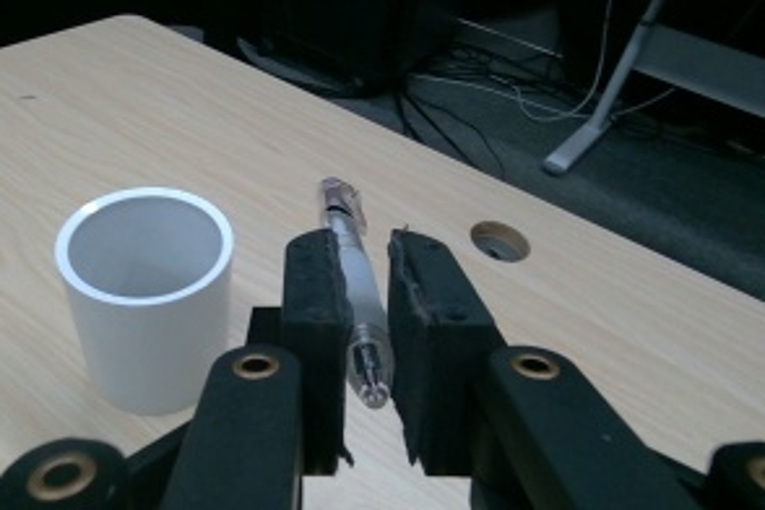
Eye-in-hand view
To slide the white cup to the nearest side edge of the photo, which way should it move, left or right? left
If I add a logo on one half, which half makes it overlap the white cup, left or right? left
